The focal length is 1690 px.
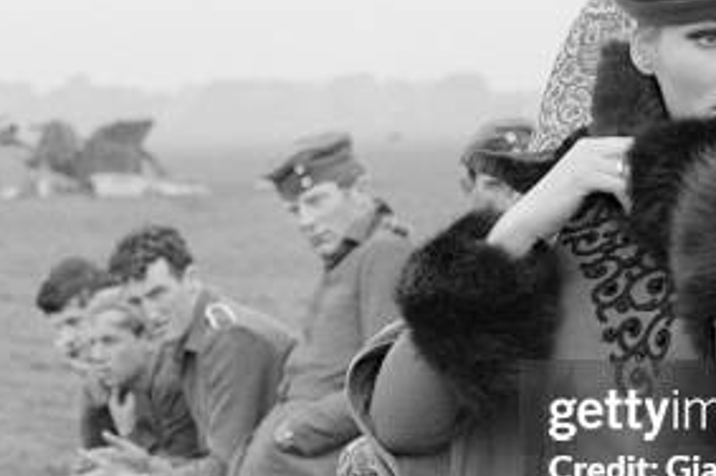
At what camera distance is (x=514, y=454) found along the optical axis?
2.31 metres

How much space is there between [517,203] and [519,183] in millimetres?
213

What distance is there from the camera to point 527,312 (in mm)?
2201

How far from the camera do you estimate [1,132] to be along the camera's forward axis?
31.3 metres

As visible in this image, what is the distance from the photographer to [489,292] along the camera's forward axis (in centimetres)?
217

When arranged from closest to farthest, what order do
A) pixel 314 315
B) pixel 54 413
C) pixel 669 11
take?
pixel 669 11 < pixel 314 315 < pixel 54 413

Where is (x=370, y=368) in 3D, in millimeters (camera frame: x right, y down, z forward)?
(18, 181, 2345)

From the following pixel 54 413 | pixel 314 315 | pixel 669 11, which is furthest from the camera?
pixel 54 413

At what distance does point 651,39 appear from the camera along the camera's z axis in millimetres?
2222

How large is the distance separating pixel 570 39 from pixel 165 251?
2734mm

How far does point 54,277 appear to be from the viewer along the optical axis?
558 cm

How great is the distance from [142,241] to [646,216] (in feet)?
11.2

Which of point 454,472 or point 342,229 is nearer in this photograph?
point 454,472

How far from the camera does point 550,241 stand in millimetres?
2251

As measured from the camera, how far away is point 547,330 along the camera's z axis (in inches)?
87.9

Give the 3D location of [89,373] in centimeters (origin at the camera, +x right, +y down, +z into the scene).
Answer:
(-89, 45, 559)

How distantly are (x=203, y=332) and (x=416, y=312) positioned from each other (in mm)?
3159

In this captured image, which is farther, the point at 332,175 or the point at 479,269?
the point at 332,175

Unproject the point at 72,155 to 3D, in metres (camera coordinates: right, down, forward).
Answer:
(-5.13, -1.47, 30.44)

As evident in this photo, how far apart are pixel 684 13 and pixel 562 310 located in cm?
42

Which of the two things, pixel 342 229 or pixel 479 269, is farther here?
pixel 342 229

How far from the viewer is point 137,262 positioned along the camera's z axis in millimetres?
5364

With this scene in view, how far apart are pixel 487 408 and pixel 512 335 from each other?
124 mm
